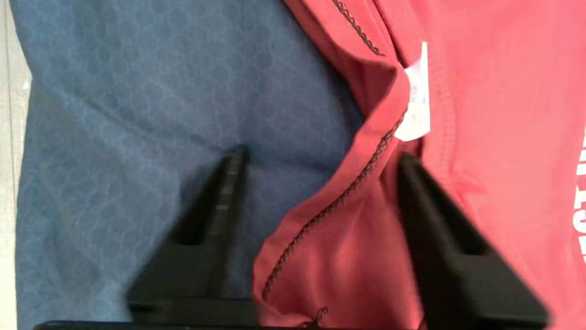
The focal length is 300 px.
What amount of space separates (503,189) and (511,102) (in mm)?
44

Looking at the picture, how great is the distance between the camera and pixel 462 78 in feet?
0.474

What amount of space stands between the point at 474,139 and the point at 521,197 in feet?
0.138

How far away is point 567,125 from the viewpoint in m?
0.147

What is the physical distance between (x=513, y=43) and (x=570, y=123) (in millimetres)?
50

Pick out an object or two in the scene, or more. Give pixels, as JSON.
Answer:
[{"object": "small white neck tag", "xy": [417, 101]}]

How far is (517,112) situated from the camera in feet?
0.480

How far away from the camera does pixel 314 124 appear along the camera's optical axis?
125mm

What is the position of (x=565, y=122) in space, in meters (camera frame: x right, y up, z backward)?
(0.136, 0.023, -0.147)

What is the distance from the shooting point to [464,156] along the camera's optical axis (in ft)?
0.479

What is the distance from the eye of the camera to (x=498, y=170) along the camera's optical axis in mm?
150

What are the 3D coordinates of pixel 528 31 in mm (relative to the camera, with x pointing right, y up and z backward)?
(113, 66, -141)

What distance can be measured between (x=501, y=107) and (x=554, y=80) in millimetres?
26

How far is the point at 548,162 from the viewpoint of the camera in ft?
0.498

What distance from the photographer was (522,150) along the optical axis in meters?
0.149
